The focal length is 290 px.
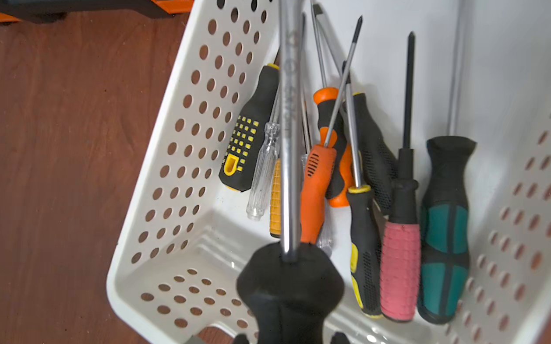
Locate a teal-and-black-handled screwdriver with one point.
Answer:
[285, 290]

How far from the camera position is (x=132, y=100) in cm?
29.9

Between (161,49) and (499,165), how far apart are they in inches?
11.46

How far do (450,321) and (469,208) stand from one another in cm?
6.9

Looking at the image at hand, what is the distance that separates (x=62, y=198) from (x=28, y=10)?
0.570ft

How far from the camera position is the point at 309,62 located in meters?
0.228

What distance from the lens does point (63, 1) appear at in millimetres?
270

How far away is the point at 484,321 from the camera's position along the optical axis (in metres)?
0.139

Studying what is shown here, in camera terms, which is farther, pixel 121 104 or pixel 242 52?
pixel 121 104

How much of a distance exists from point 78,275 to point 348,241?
0.289 metres

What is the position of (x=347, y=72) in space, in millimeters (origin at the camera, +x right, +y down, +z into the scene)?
(52, -66, 210)

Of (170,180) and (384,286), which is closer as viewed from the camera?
(384,286)

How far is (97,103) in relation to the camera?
0.317m

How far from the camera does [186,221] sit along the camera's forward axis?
23.7 centimetres

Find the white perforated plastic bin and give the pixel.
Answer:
[178,108]

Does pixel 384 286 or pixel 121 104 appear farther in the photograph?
pixel 121 104

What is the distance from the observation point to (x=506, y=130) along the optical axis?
0.594 ft

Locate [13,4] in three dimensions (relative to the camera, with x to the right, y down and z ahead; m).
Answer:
(-0.239, -0.144, 0.290)

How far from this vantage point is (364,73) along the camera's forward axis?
0.213 meters
